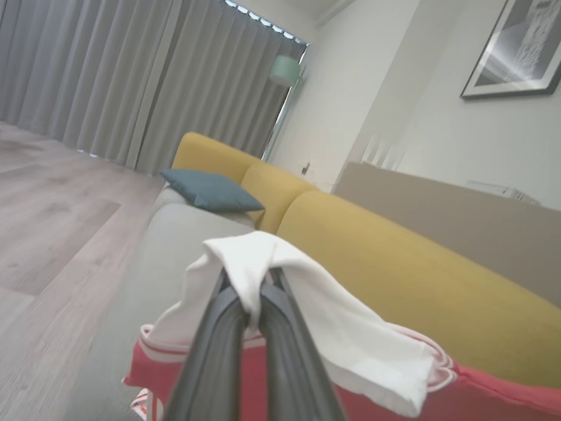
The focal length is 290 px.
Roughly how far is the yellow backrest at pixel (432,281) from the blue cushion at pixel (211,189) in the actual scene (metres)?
My estimate is 1.13 m.
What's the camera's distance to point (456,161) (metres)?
I'd estimate 1.43 m.
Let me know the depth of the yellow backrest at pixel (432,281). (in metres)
Roughly 0.66 m.
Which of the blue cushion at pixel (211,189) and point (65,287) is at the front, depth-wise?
The closer one is point (65,287).
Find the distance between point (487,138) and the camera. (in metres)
The depth is 1.33 m.
